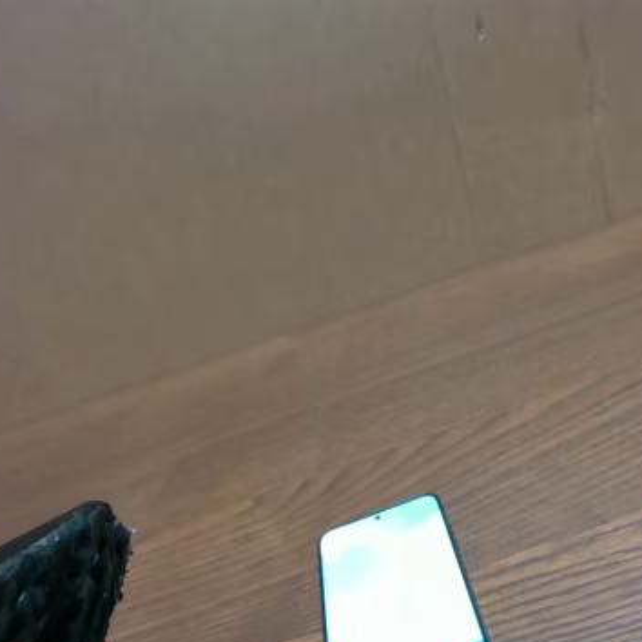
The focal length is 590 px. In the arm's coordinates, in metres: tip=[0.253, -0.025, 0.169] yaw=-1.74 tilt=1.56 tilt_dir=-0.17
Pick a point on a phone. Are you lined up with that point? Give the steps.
Phone: pixel (398, 590)
Where the gripper would land if it went straight down: below the image
Offset right in the image ~ -0.052 m
Offset up in the image ~ 0.135 m
Image right, in the arm's axes = (cos(yaw), sin(yaw)) = (cos(-1.74), sin(-1.74)) = (-0.168, -0.986)
Image up, in the arm's axes = (-sin(yaw), cos(yaw)) = (0.986, -0.168)
Move = offset right * image right + offset up * image up = -0.052 * (-0.168, -0.986) + 0.135 * (0.986, -0.168) = (0.142, 0.029) m
Goal = tip + move = (0.253, -0.025) + (0.142, 0.029) = (0.395, 0.004) m
Length of the move = sqrt(0.142**2 + 0.029**2) = 0.145 m
Lined up (within 0.02 m)? 0.145 >= 0.02, so no
